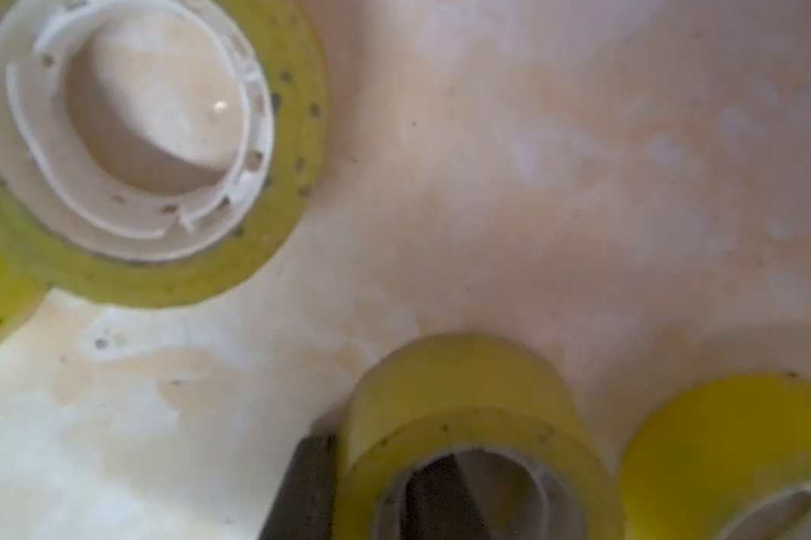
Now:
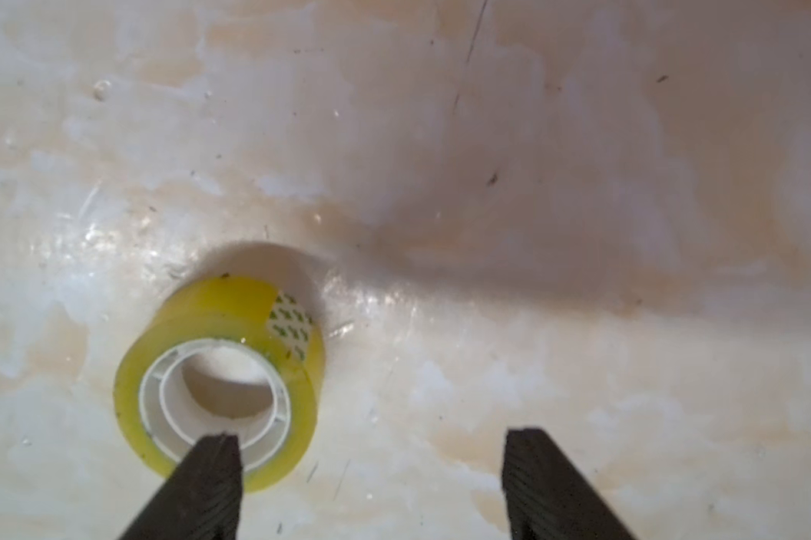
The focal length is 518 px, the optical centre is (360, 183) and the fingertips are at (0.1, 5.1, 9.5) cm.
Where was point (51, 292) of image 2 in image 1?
[558, 329]
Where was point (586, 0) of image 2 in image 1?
out of view
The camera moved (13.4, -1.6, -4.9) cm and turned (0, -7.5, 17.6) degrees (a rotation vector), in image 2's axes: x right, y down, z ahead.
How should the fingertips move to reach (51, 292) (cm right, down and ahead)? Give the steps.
Same point in image 1: (558, 329)
Lens distortion: small
Without the rotation = (558, 329) rotated by (0, 7.5, -17.6) degrees = (678, 257)
Parallax in x = 678 − 51 = 627 px
Pixels from centre = 678 − 360 = 318 px
Depth = (focal length × move right − pixels from centre × move ahead) ÷ parallax = (518 × 13.4 − 318 × (-4.9)) ÷ 627 = (6941.2 − (-1558.2)) ÷ 627 = 8499.4 ÷ 627 = 13.6 cm
Right of the camera ≈ -8.2 cm
Down from the camera ≈ 2.7 cm
Offset = (right, down, depth) − fingertips = (-8.2, 2.7, 13.6) − (0.1, 5.1, 9.5) = (-8.3, -2.4, 4.1) cm
Between the fingers? no
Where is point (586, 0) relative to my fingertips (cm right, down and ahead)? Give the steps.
Same point in image 1: out of view, so can't triangulate
Depth ≈ 11.7 cm
Right of the camera ≈ 5.1 cm
Down from the camera ≈ -3.9 cm
Offset = (right, down, depth) − fingertips = (5.1, -3.9, 11.7) − (0.1, 5.1, 9.5) = (5.0, -9.0, 2.2) cm
Between the fingers? no
